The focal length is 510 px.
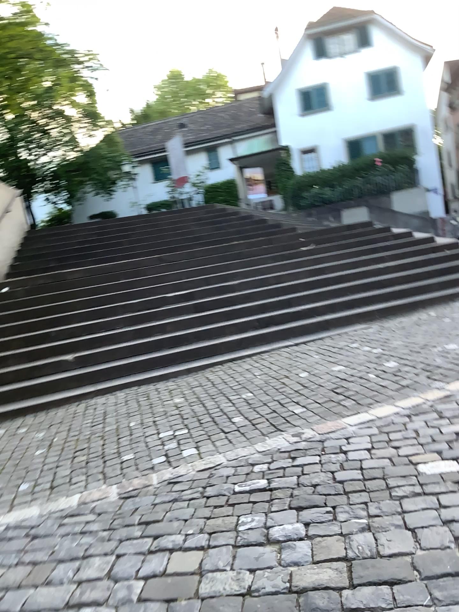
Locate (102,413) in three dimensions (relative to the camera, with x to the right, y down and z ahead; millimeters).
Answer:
(-1156, 1052, 4695)

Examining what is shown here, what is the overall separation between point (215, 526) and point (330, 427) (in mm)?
1248

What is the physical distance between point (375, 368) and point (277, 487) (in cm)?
212

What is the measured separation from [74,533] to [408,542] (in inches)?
67.1

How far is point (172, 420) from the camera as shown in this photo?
13.7ft

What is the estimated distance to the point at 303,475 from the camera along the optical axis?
2.82 meters

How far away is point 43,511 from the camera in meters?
3.04

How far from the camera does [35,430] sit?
4605 millimetres

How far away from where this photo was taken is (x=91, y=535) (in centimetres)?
265

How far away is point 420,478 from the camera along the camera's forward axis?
8.30 ft

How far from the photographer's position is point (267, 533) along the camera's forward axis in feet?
7.62

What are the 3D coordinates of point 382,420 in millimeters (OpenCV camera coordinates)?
(1023, 806, 3383)

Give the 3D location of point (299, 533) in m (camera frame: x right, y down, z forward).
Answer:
(0.31, 1.04, 2.27)

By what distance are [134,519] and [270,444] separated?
3.37 feet

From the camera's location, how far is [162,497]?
2.91 metres

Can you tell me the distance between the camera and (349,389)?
13.6ft
